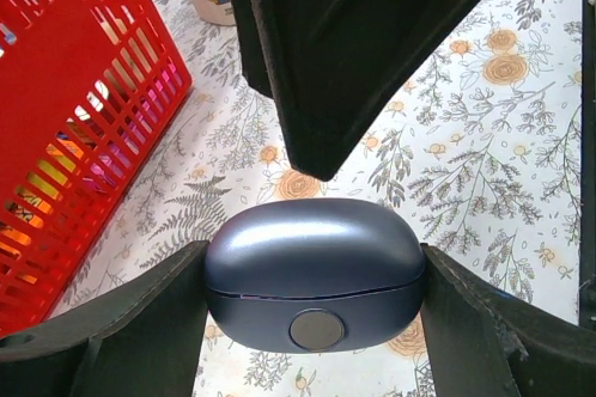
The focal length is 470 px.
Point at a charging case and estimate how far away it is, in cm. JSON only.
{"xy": [322, 274], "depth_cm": 12.1}
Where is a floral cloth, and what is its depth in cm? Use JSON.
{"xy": [470, 151], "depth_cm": 40.2}
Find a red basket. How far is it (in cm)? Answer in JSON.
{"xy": [70, 79], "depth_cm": 41.7}
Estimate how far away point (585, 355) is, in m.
0.064
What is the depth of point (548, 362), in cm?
6.5
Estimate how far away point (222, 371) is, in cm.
36.5
